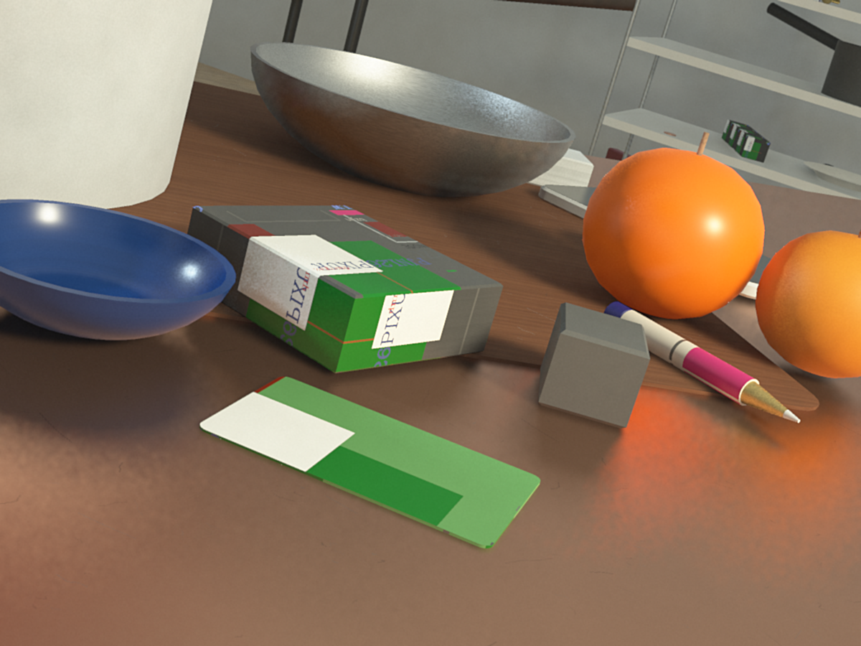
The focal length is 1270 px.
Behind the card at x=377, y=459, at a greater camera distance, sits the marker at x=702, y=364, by 138 millimetres.
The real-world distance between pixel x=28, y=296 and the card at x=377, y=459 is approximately 106 millimetres.
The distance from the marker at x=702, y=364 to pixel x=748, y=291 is 172 millimetres.
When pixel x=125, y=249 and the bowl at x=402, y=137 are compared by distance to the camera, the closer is pixel x=125, y=249.
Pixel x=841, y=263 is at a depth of 520 millimetres.
